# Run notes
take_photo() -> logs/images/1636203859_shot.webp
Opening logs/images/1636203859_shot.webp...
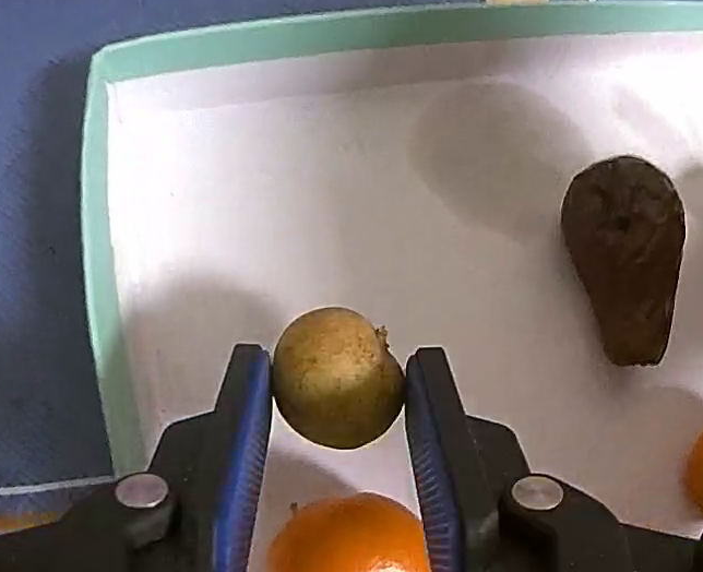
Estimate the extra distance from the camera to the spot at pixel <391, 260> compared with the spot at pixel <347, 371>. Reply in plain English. The spot at pixel <391, 260> is 5.5 cm farther back.
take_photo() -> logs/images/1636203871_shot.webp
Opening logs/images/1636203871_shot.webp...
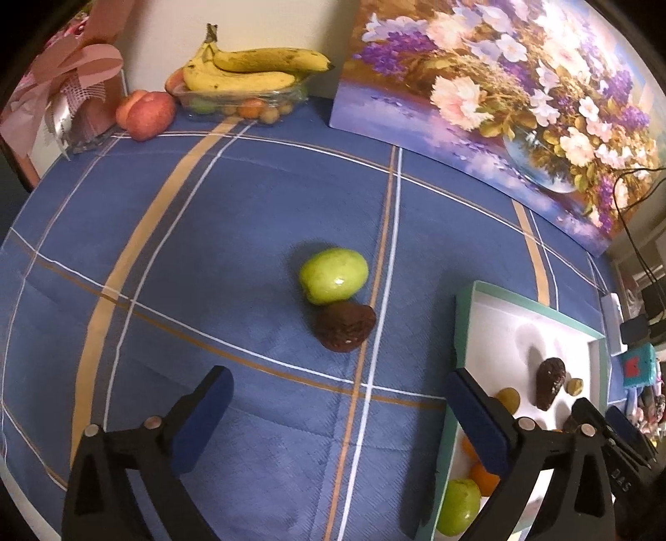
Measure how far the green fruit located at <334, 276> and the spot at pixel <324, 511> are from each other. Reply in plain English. ~17.2 cm
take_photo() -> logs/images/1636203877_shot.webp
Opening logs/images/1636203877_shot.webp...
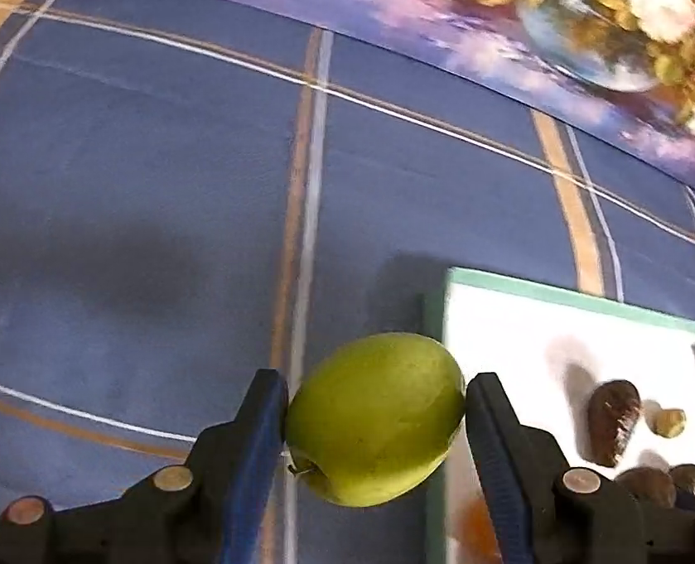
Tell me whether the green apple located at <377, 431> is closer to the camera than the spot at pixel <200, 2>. Yes
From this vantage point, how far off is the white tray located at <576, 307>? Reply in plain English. Somewhere near 30.1 cm.
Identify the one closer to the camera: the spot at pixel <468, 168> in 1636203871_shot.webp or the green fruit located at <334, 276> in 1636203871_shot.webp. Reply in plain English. The green fruit located at <334, 276> in 1636203871_shot.webp is closer.
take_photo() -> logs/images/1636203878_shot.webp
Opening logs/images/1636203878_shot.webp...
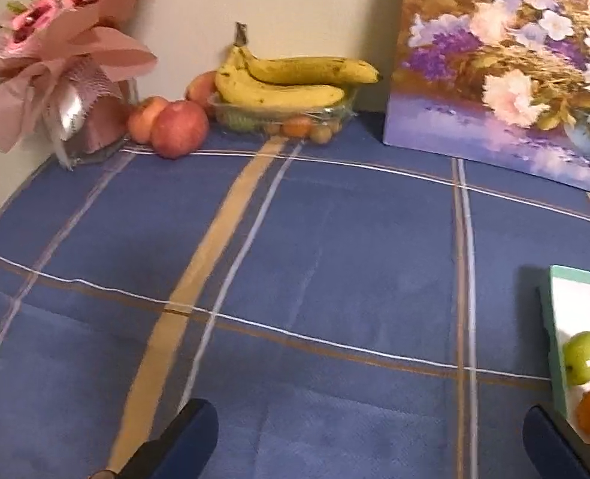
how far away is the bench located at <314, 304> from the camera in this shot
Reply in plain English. The camera is 28.3 cm from the bench located at <314, 304>.
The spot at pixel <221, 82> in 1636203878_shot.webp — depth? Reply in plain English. About 44.6 cm from the camera.
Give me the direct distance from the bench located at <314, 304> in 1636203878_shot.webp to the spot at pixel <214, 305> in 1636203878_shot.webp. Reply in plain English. I'd say 8.1 cm.
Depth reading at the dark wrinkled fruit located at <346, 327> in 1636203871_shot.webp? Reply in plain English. Approximately 16.2 cm.
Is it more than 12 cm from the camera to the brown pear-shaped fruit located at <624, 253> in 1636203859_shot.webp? Yes
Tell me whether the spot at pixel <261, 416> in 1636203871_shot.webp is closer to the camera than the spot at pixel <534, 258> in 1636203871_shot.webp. Yes
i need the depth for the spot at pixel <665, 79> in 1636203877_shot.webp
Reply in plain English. Around 37.8 cm.
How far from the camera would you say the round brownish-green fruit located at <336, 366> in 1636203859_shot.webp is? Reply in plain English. That's 11.9 cm.
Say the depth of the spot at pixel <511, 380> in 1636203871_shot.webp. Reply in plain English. Around 19.3 cm.
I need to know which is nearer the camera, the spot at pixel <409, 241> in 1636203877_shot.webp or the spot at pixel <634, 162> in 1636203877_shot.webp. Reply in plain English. The spot at pixel <409, 241> in 1636203877_shot.webp is in front.
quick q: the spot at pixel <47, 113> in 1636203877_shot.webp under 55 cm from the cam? Yes
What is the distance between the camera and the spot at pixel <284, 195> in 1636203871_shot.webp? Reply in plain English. 22.6 cm or so.
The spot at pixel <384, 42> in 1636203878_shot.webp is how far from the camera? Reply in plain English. Its depth is about 44.8 cm.
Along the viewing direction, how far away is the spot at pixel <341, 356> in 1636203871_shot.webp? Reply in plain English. Depth: 18.1 cm.
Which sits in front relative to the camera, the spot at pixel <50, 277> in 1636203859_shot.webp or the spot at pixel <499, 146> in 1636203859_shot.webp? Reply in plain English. The spot at pixel <50, 277> in 1636203859_shot.webp is closest.
